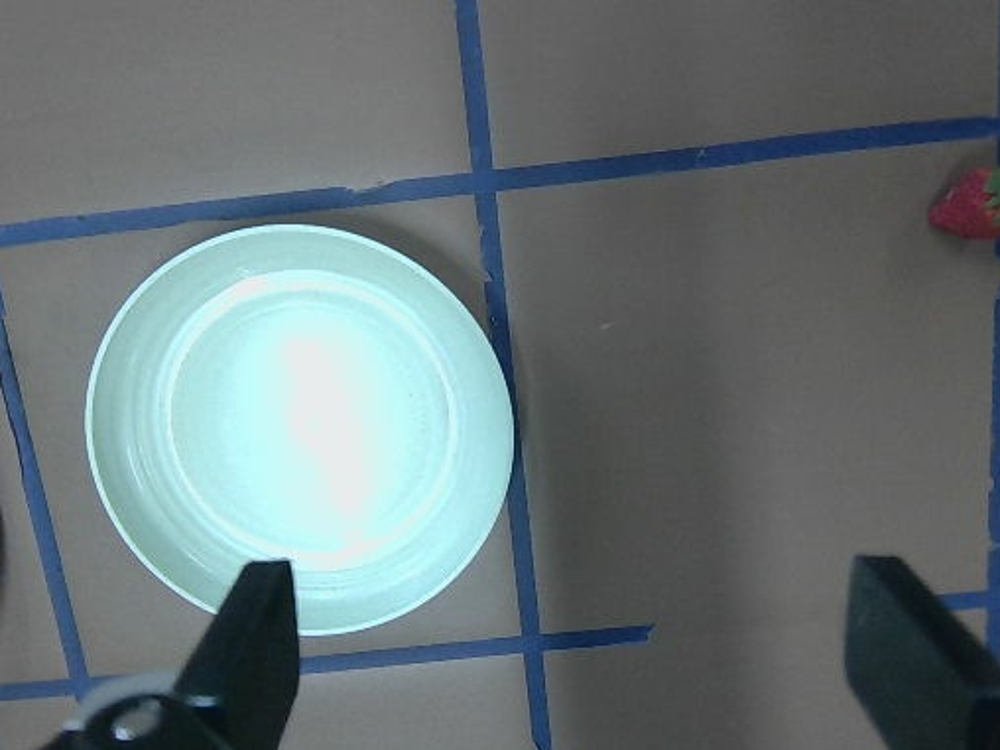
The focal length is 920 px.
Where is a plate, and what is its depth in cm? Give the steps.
Position in the image: (298, 402)
Endpoints: (91, 374), (507, 478)
Span in pixels = √((507 - 91)² + (478 - 374)²) = 429 px
True span ≈ 19.7 cm
Distance = focal length × true span / span in pixels = 920 × 19.7 / 429 = 42.2 cm
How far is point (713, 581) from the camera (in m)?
0.468
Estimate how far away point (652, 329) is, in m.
0.438
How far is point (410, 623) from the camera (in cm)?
47.4
